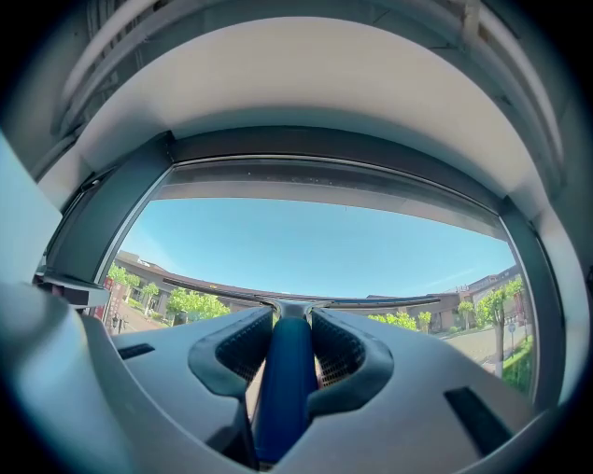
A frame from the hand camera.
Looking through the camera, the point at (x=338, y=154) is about 365 millimetres away.
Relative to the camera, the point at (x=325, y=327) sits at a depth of 62 millimetres.
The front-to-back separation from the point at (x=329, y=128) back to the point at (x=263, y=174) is 114 millimetres.
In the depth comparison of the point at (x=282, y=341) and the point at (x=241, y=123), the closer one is the point at (x=282, y=341).
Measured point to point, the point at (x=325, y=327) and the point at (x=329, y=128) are 468 millimetres apart.
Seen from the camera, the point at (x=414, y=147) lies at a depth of 337 millimetres.
